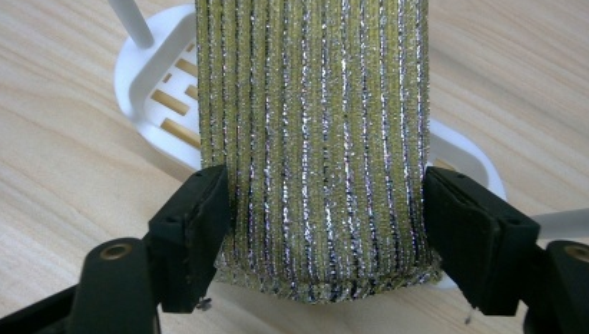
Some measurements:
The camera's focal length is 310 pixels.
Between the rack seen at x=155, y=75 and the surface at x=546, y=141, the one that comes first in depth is the rack seen at x=155, y=75.
